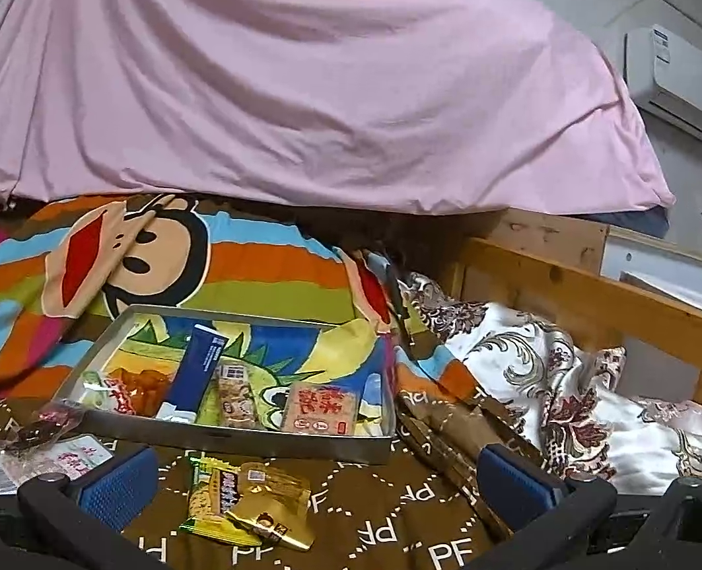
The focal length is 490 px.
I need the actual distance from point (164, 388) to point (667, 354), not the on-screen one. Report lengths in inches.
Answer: 21.8 inches
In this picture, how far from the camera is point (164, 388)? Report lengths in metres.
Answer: 0.499 metres
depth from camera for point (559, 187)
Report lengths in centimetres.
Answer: 85.8 centimetres
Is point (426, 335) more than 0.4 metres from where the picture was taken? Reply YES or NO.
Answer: YES
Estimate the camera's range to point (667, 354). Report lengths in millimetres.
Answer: 457 millimetres
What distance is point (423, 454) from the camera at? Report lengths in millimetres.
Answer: 465 millimetres
